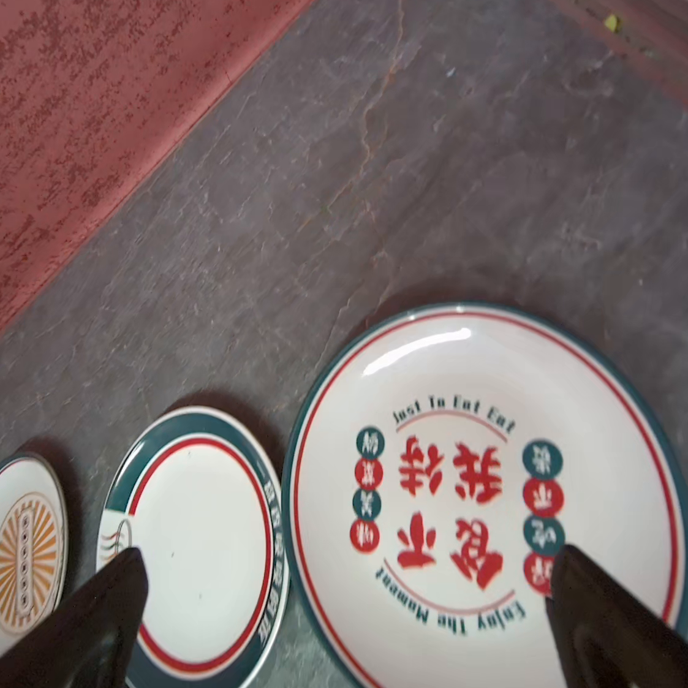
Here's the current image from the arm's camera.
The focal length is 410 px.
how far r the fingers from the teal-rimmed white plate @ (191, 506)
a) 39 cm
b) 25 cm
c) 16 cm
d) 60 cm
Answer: b
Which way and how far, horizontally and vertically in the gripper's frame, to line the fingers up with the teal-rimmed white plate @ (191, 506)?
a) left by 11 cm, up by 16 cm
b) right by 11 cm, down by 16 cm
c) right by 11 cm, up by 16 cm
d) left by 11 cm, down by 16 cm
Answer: d
